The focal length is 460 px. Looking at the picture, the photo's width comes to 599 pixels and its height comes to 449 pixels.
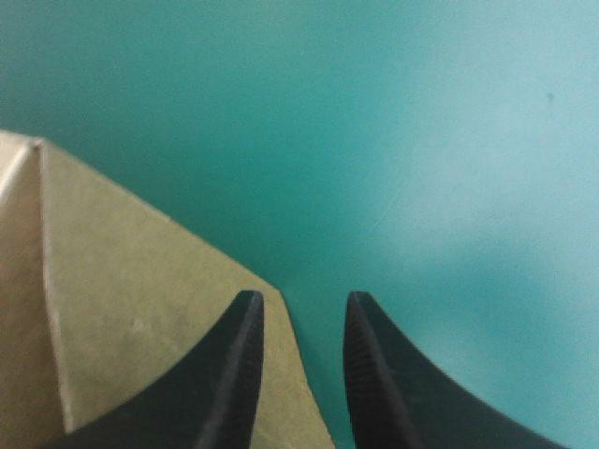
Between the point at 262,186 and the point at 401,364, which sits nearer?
the point at 401,364

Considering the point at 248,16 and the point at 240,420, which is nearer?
the point at 240,420

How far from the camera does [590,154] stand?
22.1 centimetres

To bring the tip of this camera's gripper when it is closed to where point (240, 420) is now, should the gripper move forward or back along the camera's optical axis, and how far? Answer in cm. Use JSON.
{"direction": "back", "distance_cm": 3.5}

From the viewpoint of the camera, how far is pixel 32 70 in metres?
0.365

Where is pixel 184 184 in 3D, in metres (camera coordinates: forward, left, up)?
(0.305, 0.075, 0.012)

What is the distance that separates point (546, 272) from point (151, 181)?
0.241 metres

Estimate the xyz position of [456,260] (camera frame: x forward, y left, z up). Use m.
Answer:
(0.239, -0.081, -0.030)

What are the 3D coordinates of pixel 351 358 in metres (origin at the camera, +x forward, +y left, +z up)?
(0.108, -0.012, -0.036)

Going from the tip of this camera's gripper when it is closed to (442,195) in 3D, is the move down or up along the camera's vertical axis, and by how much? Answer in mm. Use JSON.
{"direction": "up", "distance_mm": 36}

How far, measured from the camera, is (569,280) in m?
0.219

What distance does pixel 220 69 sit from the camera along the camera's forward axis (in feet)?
1.011

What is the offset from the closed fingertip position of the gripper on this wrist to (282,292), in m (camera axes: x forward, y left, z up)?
(0.151, 0.011, -0.021)

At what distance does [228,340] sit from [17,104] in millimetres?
358

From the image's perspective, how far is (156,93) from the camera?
12.72 inches

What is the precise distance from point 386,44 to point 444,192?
0.093 meters

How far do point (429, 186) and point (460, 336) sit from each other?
0.257ft

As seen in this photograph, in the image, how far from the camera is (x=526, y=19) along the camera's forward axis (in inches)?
9.44

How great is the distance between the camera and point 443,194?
246 millimetres

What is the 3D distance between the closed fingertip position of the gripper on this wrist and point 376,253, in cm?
14.0

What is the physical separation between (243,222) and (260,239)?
0.053ft

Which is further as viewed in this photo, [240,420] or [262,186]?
[262,186]

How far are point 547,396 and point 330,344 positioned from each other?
0.107 meters

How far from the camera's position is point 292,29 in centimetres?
29.2

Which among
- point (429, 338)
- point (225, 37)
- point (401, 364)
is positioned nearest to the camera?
point (401, 364)

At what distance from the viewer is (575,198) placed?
0.728 ft

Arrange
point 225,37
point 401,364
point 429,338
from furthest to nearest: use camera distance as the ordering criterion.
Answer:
point 225,37, point 429,338, point 401,364
